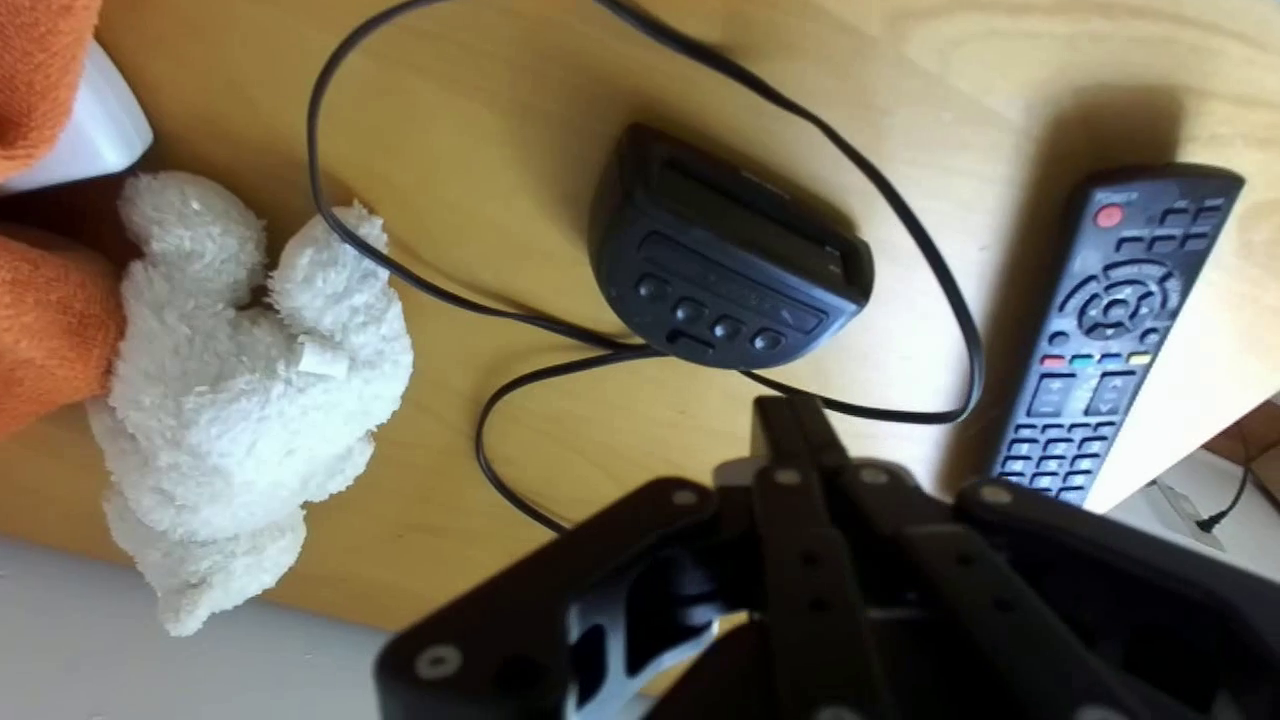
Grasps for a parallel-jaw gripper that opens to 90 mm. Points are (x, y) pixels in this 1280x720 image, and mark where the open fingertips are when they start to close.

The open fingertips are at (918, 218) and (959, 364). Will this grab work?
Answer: No

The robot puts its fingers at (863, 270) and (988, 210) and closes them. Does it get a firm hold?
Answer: Yes

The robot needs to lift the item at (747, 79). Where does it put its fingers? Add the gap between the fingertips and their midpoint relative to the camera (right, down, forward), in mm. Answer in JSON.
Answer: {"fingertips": [[883, 270], [976, 239]], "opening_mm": 29, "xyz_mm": [90, -34, 230]}

